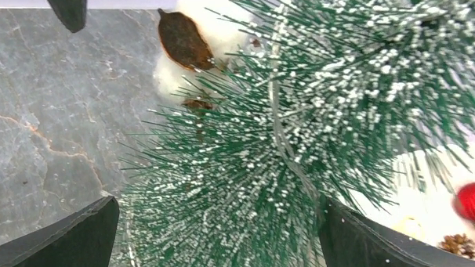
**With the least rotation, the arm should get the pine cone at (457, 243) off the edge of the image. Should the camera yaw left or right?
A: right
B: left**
B

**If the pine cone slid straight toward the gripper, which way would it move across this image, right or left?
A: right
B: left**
B

